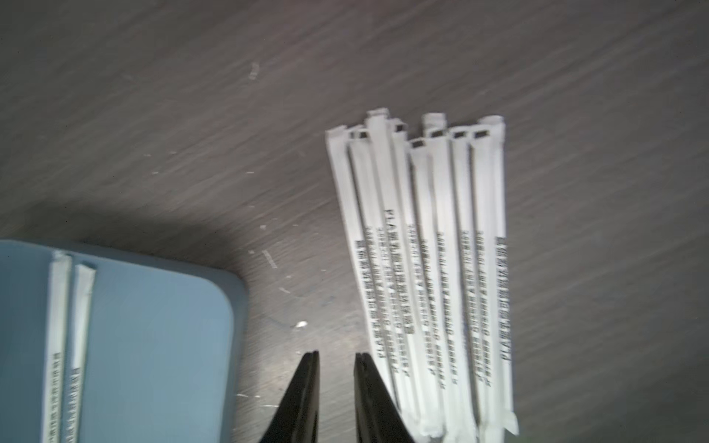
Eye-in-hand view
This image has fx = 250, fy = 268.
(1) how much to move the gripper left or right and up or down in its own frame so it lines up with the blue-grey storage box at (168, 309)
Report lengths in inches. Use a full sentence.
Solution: The in-plane displacement from the gripper axis to the blue-grey storage box at (168, 309) amounts to 5.8 inches left and 2.6 inches down.
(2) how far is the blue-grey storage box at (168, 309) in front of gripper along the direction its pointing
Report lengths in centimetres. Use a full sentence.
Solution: Measured along the approach axis, the fingertips are short of the blue-grey storage box at (168, 309) by 9.1 centimetres.
